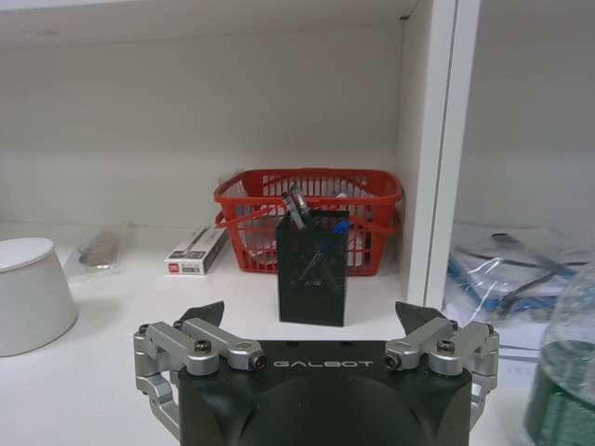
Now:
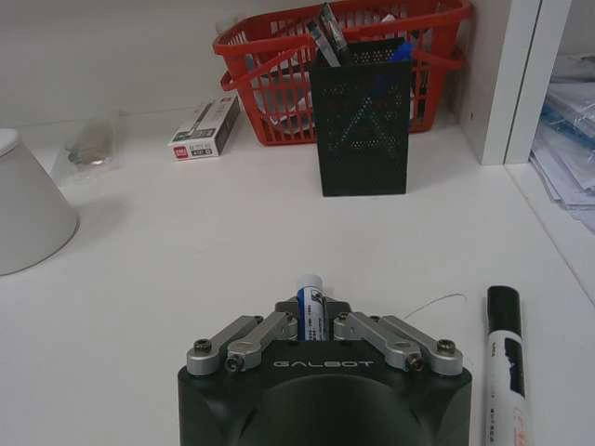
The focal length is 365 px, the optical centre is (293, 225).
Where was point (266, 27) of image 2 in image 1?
[259, 178]
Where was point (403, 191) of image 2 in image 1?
[342, 325]
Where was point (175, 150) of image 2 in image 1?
[169, 265]
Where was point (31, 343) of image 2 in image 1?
[16, 418]
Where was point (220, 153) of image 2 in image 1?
[206, 273]
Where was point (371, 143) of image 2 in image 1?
[318, 285]
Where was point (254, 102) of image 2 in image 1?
[238, 238]
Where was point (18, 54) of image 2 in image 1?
[60, 170]
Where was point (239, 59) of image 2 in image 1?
[231, 207]
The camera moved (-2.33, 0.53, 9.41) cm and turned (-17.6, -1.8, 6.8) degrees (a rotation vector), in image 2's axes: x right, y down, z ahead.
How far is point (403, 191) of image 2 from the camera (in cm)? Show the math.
In image 1: (342, 325)
Lens distortion: small
Without the rotation = (342, 325) rotated by (17.6, 1.8, -6.8) degrees = (357, 204)
Disparity in x = 357 - 403 = -46 px
Pixels from centre = 357 - 293 = 64 px
Depth = (focal length * move right - pixels from centre * move ahead) / disparity = (365 * (-2.33) - 64 * 9.41) / (-46) = (-850.45 - 602.24) / (-46) = -1452.69 / (-46) = 31.6 cm
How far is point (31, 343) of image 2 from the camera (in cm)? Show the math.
In image 1: (16, 418)
Lens distortion: small
Without the rotation = (16, 418) rotated by (17.6, 1.8, -6.8) degrees = (78, 315)
Disparity in x = 78 - 31 = 47 px
Pixels from centre = 78 - 293 = -215 px
Depth = (focal length * move right - pixels from centre * move ahead) / disparity = (365 * (-2.33) - (-215) * 9.41) / 47 = (-850.45 - (-2023.15)) / 47 = 1172.7 / 47 = 25.0 cm
